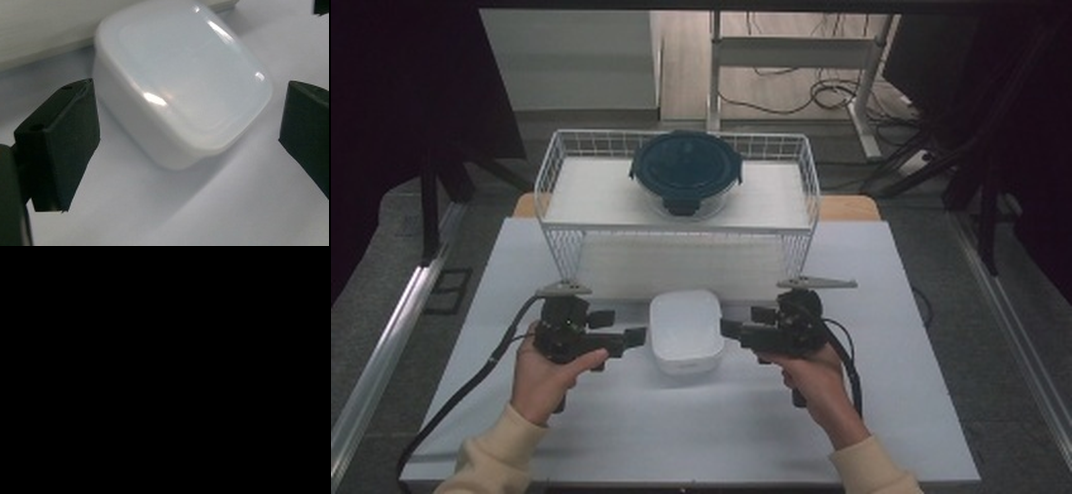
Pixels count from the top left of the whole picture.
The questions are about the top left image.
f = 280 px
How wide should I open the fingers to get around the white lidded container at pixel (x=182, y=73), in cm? 12.2 centimeters wide.
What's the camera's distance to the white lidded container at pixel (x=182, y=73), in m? I'd estimate 0.192 meters.
